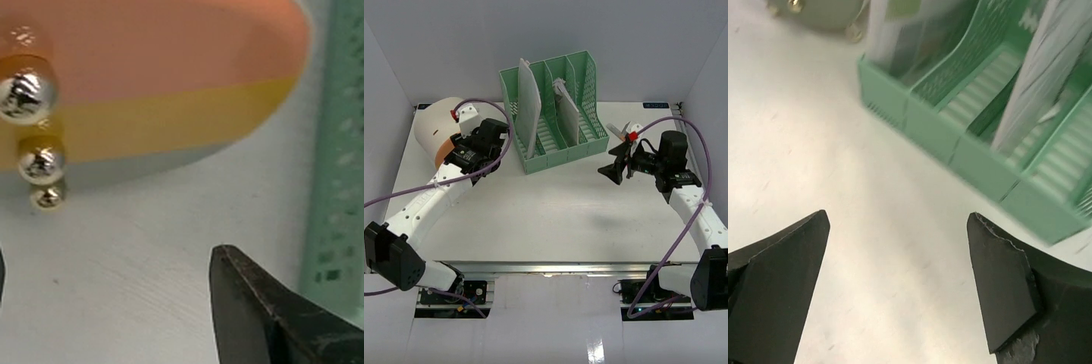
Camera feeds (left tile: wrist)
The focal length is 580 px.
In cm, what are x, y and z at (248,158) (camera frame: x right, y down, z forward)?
(4.5, -1.6, 41.0)

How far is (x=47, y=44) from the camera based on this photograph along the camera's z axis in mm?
170

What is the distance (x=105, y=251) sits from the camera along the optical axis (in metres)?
0.38

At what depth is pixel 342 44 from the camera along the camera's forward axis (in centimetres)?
41.4

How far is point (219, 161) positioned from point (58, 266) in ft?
0.43

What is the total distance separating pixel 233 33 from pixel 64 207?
22.7 cm

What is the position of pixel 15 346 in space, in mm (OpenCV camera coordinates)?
(-106, 105, 357)

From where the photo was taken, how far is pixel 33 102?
0.578ft

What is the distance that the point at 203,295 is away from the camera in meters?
0.38

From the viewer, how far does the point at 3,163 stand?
10.64 inches

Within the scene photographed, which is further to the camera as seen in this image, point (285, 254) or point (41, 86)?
point (285, 254)

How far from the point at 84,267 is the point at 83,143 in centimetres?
14.0

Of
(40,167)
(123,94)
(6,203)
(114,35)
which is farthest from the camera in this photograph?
(6,203)

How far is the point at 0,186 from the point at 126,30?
19.1 cm

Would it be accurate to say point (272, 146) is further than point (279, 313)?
Yes

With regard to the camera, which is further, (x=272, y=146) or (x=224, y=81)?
(x=272, y=146)

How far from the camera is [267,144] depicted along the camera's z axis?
415mm

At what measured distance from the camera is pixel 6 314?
1.184 ft

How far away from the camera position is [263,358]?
91mm

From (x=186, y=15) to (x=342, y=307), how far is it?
21.8 centimetres

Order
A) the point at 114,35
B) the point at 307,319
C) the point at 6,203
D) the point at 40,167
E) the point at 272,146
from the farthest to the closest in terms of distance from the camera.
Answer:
the point at 272,146 > the point at 6,203 > the point at 40,167 > the point at 114,35 > the point at 307,319

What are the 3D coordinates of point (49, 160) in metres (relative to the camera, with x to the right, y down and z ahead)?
(-0.057, -0.009, 0.243)

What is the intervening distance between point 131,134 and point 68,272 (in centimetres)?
14.9
